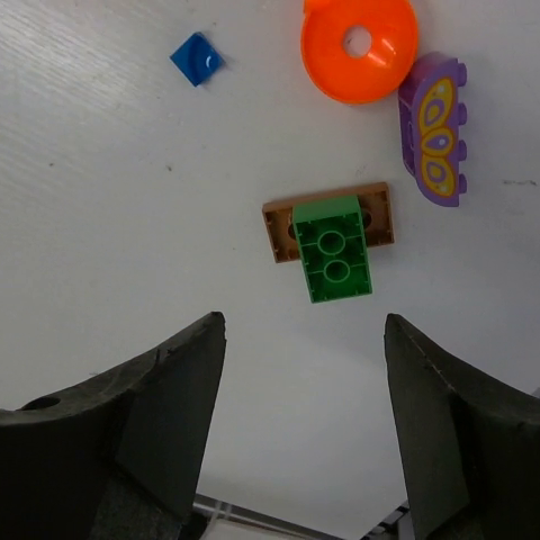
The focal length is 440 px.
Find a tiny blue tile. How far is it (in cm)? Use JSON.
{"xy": [198, 61], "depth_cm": 19.2}
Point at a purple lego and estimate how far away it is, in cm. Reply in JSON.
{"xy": [433, 115], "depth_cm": 18.0}
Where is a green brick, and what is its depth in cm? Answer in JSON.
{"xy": [327, 225], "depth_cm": 20.9}
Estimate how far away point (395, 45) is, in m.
0.182
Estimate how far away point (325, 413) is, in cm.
31.4
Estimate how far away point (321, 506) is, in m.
0.374
